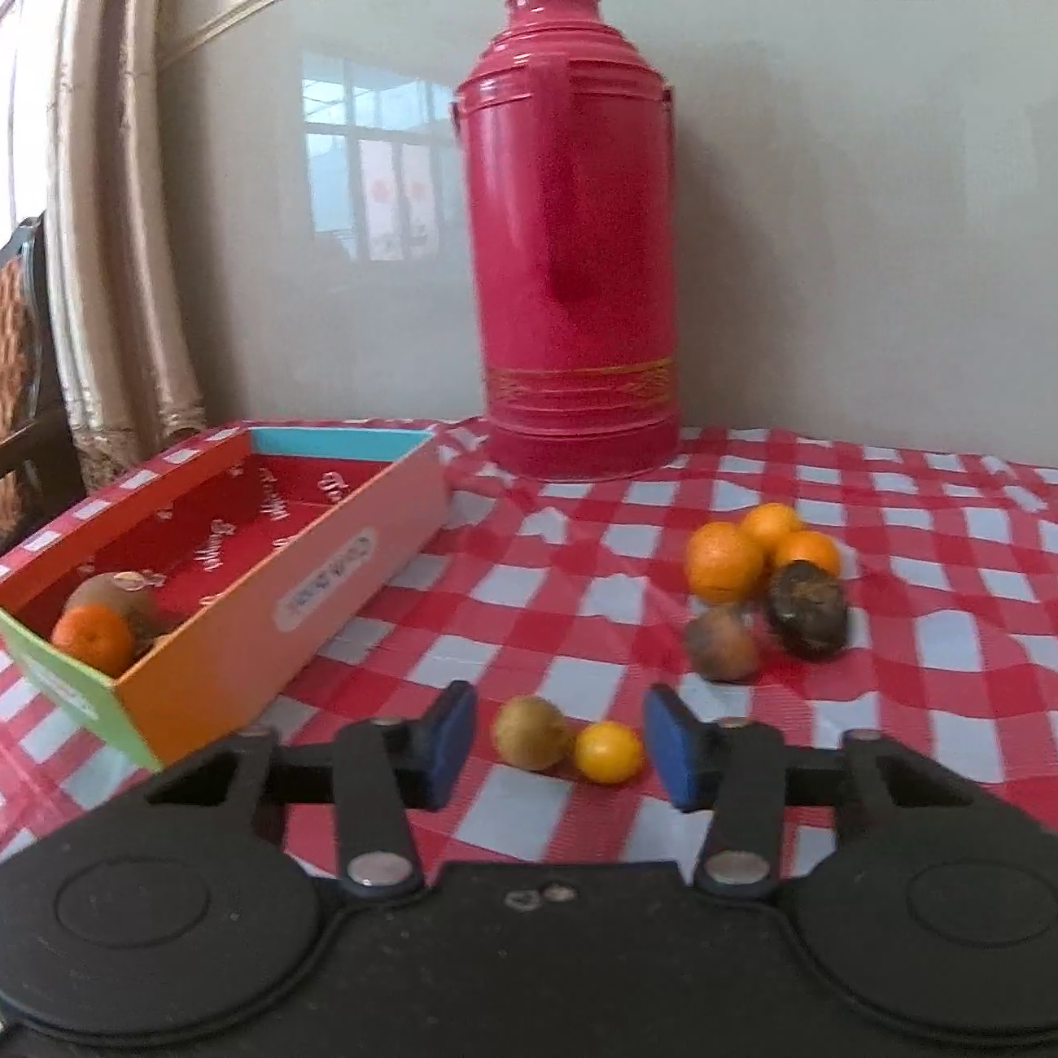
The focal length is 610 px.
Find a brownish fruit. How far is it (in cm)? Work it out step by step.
Pixel: (719, 640)
Endpoints: (707, 611), (734, 681)
Size in pixels = √((734 − 707)² + (681 − 611)²) = 75 px
Real size ≈ 2.8 cm
Depth = focal length × real size ÷ size in pixels = 610 × 2.8 ÷ 75 = 22.8 cm
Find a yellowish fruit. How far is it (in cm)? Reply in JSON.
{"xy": [609, 751], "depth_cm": 18.4}
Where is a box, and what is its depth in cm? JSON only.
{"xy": [261, 534], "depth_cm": 36.5}
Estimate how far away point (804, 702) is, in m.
0.211
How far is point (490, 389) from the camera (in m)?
0.416
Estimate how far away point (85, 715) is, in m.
0.192
